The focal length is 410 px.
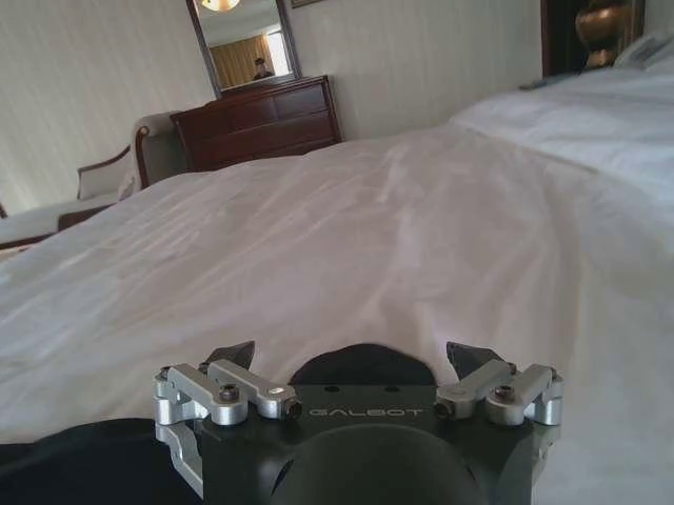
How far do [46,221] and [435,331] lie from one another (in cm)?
357.1

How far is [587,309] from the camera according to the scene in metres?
0.325

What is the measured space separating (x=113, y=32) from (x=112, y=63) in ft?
0.761

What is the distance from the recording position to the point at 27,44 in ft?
10.735

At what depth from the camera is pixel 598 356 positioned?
0.276 metres

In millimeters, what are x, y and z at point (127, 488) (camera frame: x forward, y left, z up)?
(261, 131, -150)

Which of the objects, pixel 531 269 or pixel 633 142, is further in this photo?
pixel 633 142

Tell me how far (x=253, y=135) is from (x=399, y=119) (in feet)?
3.883

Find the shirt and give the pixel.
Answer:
(358, 364)

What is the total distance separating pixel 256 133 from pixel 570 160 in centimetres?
256.5

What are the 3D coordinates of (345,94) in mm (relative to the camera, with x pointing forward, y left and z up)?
(3274, -103, 1282)

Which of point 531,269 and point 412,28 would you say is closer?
point 531,269

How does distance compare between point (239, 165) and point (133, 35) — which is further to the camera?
point (133, 35)

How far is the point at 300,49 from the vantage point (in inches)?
124.69

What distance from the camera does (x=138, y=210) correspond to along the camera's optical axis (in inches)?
45.44

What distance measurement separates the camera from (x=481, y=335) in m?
0.337

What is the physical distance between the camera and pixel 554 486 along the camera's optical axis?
211mm

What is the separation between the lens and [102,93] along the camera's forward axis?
11.109 feet
